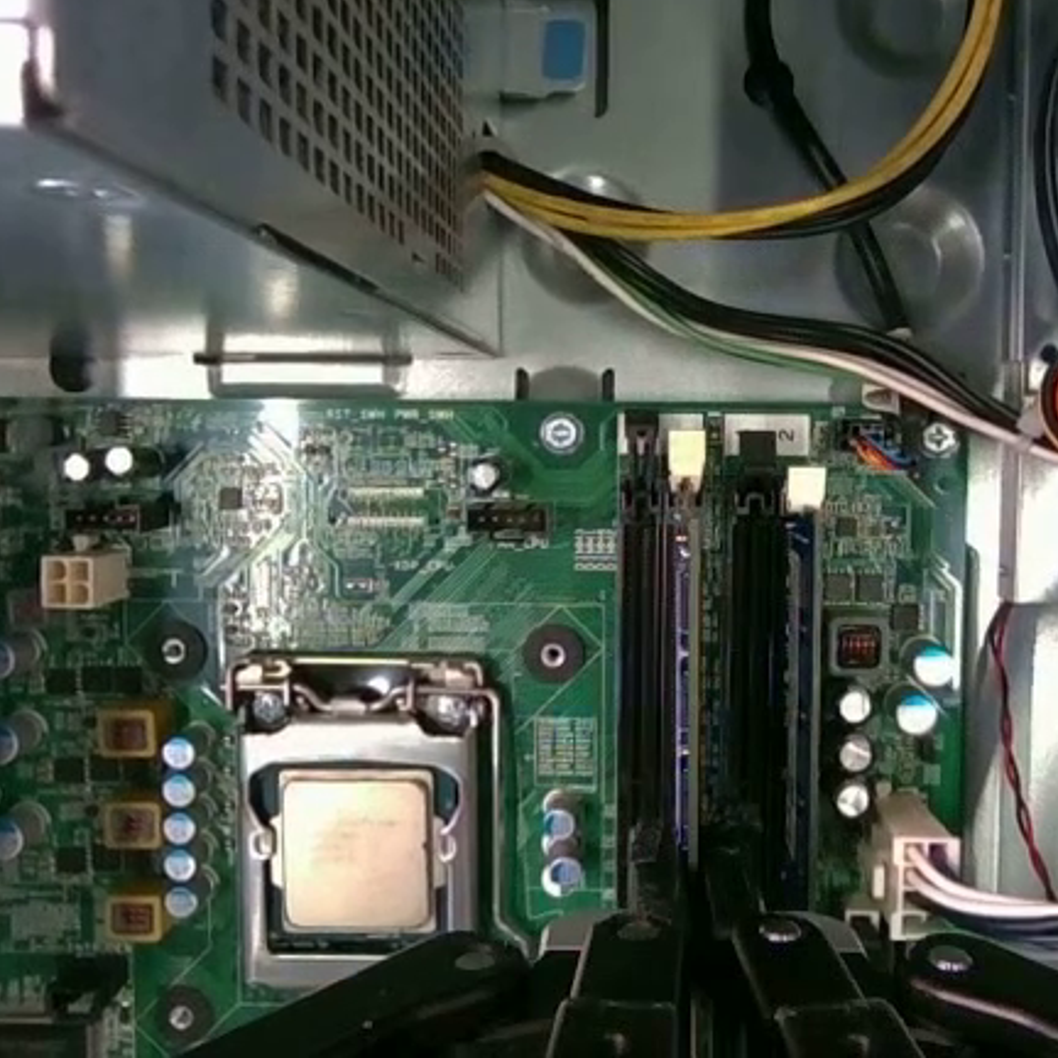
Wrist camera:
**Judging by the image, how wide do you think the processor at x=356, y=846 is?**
I'd put it at 3.0 cm.

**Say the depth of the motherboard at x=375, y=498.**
Somewhere near 19.0 cm.

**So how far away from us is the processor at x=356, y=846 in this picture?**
Around 18.7 cm.

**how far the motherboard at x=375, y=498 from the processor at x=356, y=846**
They're about 6.7 cm apart.

